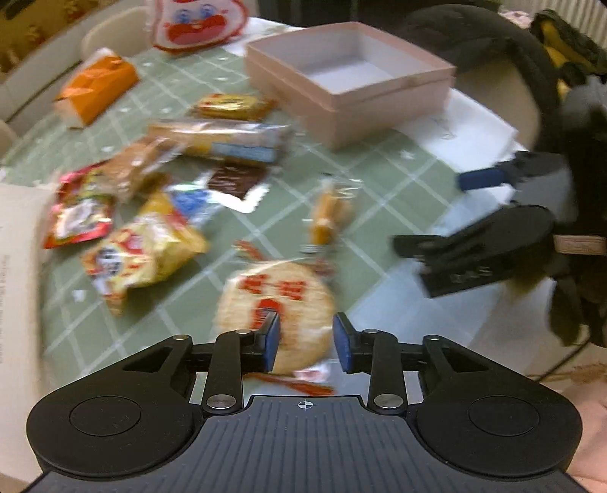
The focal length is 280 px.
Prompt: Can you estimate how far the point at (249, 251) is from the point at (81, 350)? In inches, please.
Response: 7.2 inches

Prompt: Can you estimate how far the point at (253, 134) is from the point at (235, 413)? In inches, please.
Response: 9.1 inches

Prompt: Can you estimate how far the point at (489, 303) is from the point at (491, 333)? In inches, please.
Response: 1.0 inches

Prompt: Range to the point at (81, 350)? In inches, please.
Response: 7.3 inches

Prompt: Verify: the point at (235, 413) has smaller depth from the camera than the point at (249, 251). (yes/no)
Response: Yes

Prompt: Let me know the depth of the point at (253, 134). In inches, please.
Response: 9.3 inches

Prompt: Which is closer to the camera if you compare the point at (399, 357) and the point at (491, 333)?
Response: The point at (399, 357)

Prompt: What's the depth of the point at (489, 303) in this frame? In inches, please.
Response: 7.7 inches

